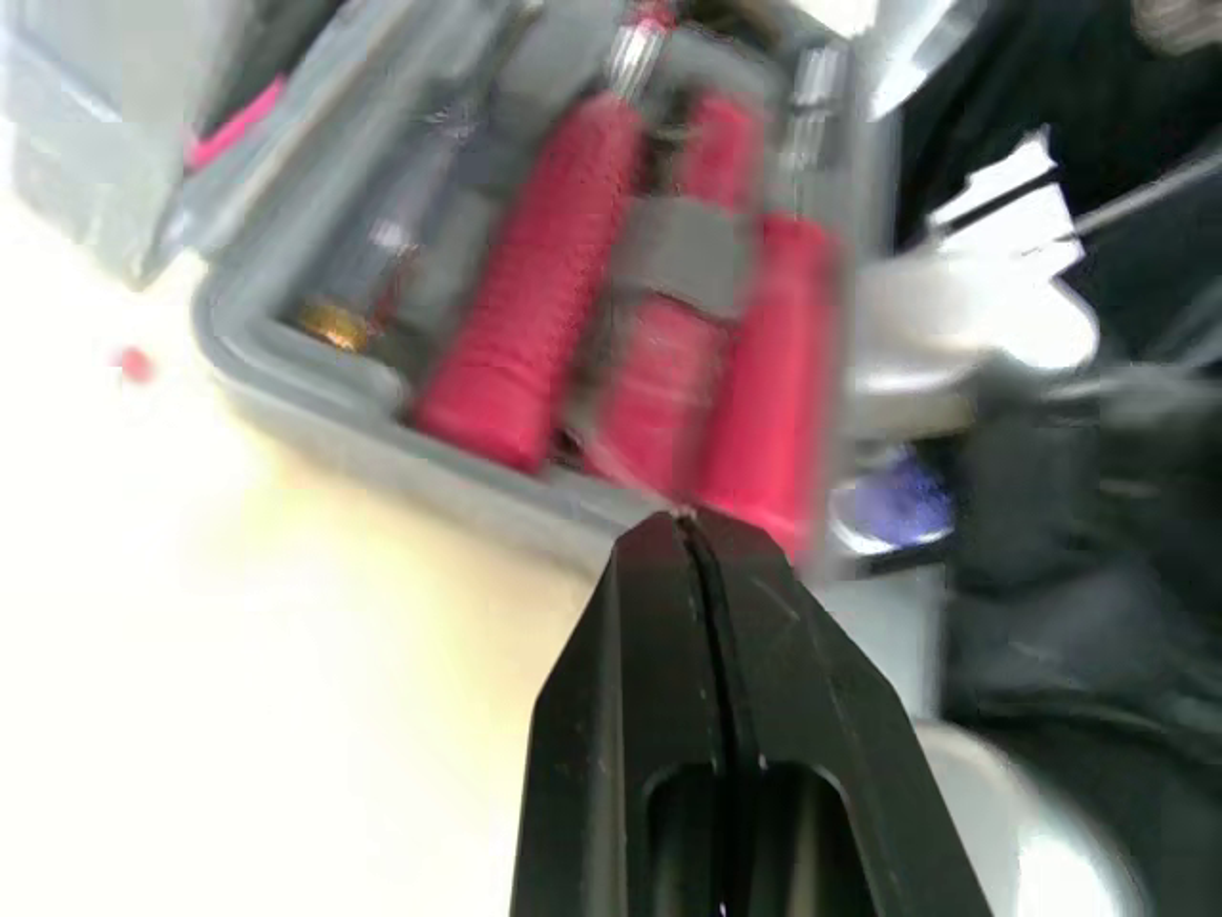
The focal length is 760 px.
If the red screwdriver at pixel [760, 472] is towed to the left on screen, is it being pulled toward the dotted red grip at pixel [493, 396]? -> yes
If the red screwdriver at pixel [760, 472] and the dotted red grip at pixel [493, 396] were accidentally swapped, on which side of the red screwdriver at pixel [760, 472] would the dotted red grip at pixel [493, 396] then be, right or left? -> right
